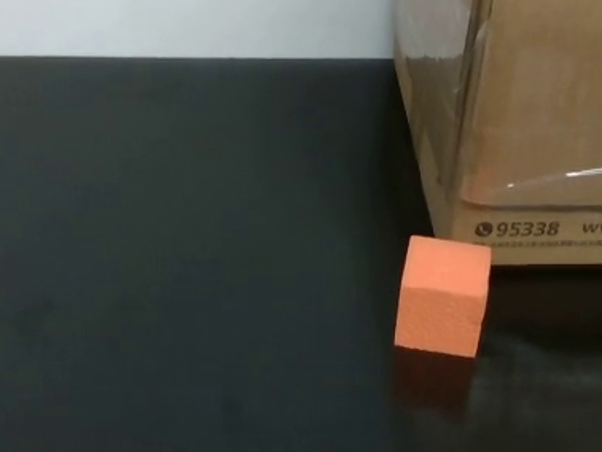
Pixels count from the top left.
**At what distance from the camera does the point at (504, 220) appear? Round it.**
45 centimeters

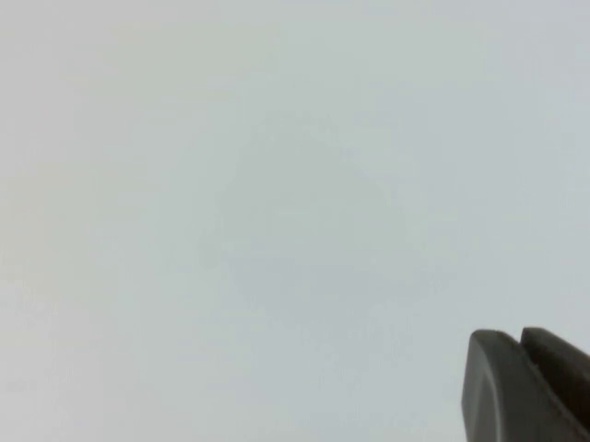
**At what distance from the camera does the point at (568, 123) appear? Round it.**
33 centimeters

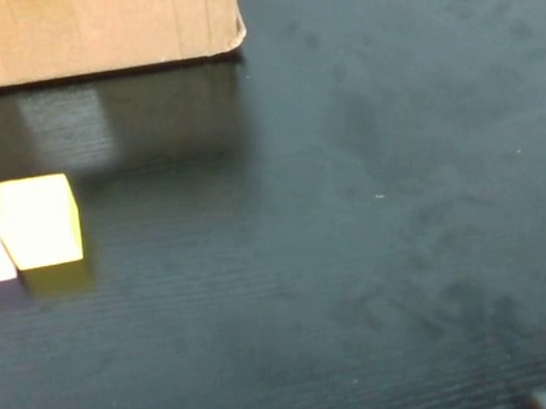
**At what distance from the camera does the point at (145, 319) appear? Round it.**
43 centimeters

